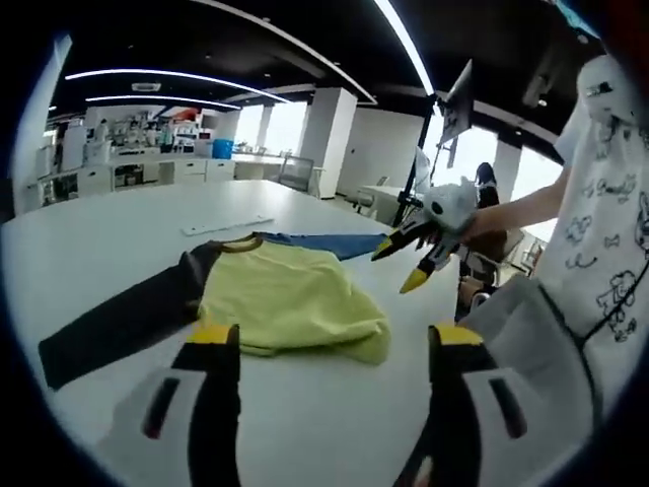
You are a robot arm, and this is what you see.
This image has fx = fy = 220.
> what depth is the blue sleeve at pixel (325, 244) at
Approximately 0.583 m.
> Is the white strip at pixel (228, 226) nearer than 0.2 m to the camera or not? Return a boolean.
false
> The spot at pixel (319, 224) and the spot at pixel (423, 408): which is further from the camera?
I think the spot at pixel (319, 224).
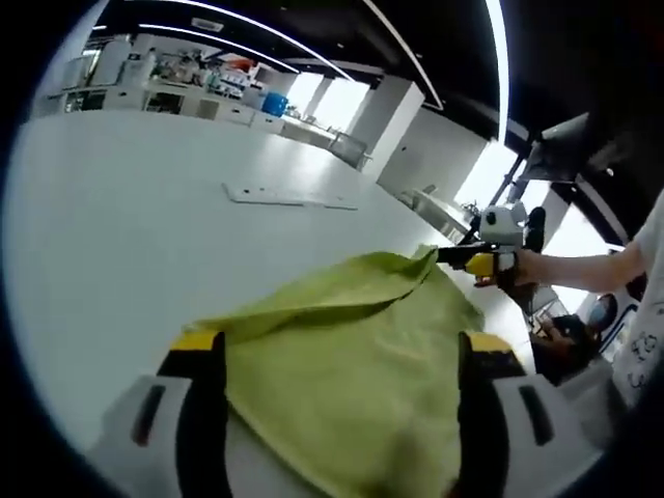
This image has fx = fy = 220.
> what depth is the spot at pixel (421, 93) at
Approximately 3.689 m.
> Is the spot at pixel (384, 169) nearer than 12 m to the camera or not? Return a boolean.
true
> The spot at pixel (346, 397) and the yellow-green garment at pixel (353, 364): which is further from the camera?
I think the yellow-green garment at pixel (353, 364).
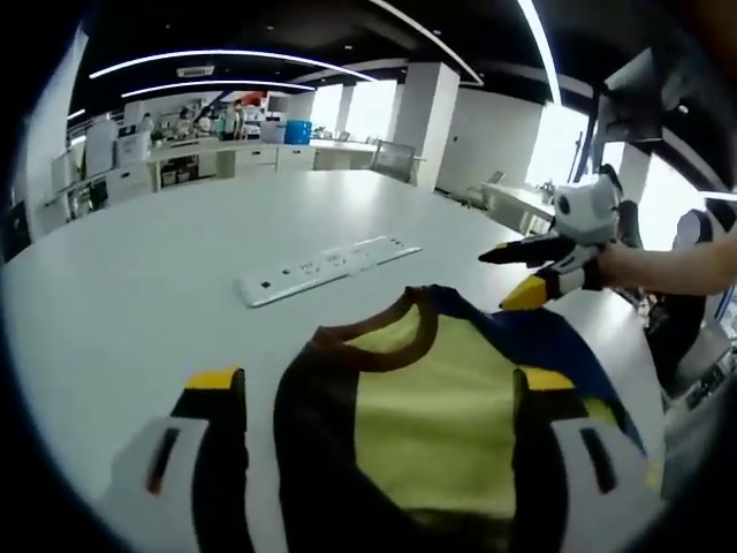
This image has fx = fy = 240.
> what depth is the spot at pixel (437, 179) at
Approximately 4.989 m.
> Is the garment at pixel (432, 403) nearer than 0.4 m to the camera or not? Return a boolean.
true
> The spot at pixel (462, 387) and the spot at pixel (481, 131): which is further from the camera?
I think the spot at pixel (481, 131).
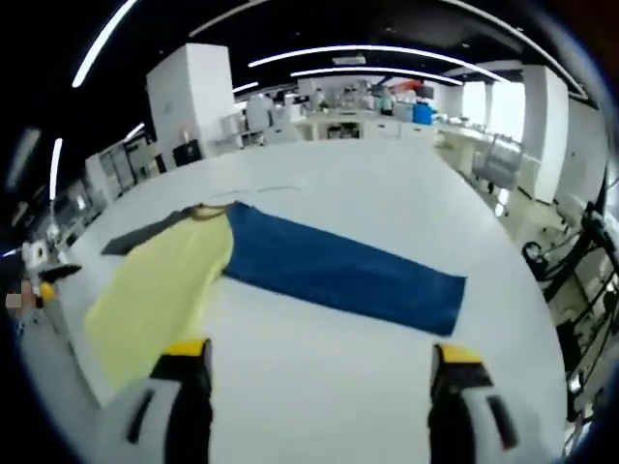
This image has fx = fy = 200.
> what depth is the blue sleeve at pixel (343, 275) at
Approximately 0.239 m.
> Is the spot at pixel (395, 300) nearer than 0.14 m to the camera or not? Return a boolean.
false
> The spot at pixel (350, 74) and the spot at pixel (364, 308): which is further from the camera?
I think the spot at pixel (350, 74).
